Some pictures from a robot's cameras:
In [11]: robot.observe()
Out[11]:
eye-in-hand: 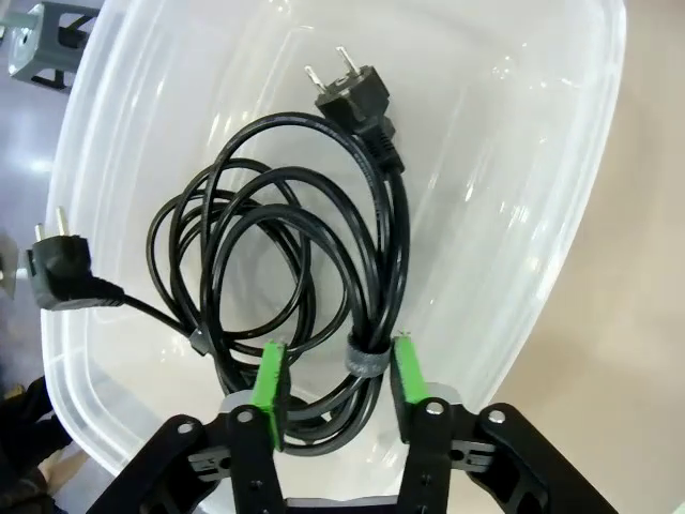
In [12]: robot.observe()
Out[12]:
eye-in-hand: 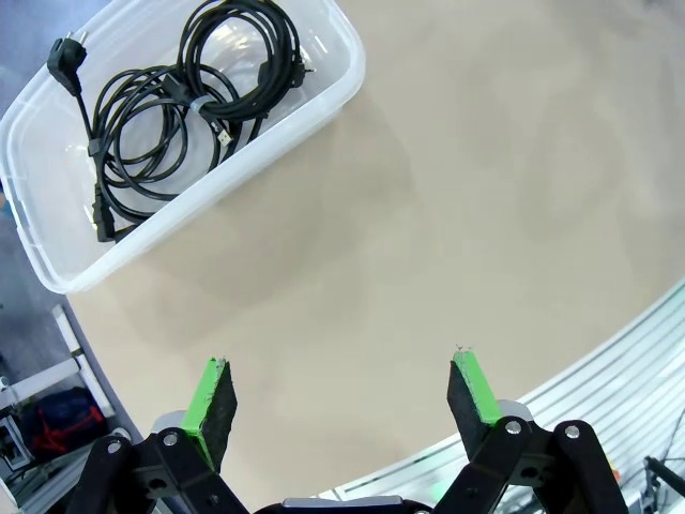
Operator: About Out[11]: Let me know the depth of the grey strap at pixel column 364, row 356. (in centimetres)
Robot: ~15 cm
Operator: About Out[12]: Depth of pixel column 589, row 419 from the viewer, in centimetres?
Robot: ~52 cm
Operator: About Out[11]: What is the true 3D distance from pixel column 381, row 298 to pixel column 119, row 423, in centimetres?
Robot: ~20 cm
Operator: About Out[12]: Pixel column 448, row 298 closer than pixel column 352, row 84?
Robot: No
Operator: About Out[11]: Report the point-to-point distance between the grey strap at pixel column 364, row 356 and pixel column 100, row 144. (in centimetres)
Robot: ~17 cm
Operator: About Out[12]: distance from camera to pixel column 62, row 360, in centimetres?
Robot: ~133 cm
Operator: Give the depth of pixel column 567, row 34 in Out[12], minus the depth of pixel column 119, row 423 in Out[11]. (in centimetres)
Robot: 13 cm
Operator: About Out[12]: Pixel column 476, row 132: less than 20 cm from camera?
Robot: No
